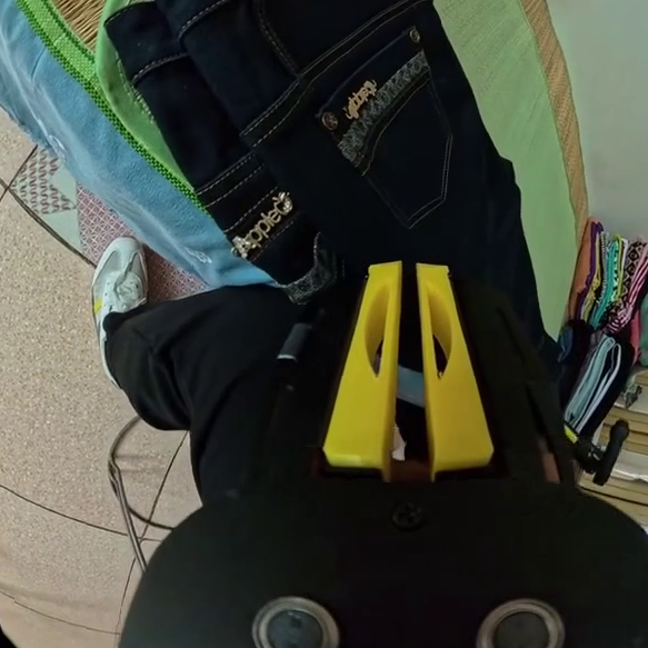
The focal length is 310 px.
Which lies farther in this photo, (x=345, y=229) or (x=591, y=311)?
(x=591, y=311)

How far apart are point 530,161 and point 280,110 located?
0.589 m

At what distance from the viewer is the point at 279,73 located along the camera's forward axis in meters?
0.138

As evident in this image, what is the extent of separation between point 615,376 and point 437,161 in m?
0.989

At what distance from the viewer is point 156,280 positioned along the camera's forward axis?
660 millimetres

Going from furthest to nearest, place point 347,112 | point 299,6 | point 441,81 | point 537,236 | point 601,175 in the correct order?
1. point 601,175
2. point 537,236
3. point 441,81
4. point 347,112
5. point 299,6

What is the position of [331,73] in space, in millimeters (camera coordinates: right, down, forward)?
(-5, -166, 170)

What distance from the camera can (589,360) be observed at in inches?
30.36

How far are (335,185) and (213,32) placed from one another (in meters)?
0.118

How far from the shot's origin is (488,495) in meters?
0.049

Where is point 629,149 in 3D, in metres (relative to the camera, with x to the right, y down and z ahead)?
(1.018, -0.587, 0.600)

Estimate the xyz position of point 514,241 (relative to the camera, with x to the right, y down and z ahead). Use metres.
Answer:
(0.295, -0.126, 0.416)

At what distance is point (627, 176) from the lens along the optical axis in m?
0.687

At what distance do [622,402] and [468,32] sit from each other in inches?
78.03

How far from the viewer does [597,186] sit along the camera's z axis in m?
0.825

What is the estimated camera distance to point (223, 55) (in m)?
0.118

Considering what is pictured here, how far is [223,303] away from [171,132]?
5.60 inches

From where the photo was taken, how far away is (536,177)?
511mm

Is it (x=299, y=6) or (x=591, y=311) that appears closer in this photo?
(x=299, y=6)

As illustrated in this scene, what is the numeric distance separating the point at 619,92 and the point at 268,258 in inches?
44.91

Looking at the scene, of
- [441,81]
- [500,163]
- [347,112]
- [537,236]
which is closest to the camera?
[347,112]

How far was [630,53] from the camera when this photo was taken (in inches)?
13.55

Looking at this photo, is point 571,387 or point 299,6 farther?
point 571,387
